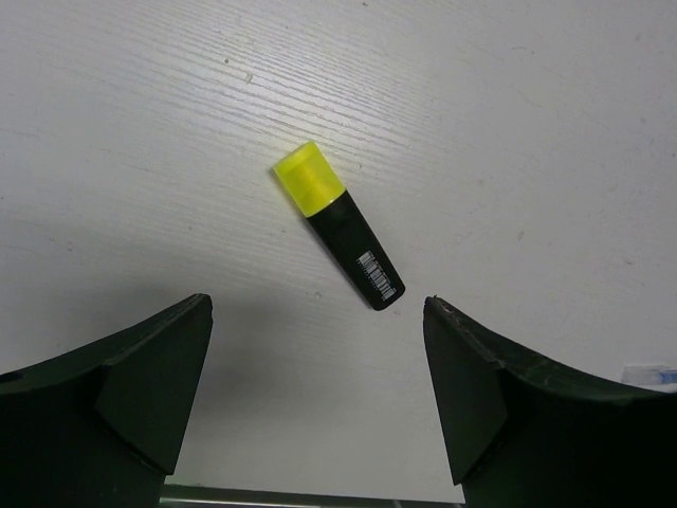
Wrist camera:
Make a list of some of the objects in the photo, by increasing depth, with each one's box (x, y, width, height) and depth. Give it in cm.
yellow and black highlighter: [274, 142, 131, 168]; 22.2 cm
clear plastic object: [621, 365, 56, 26]; 33.4 cm

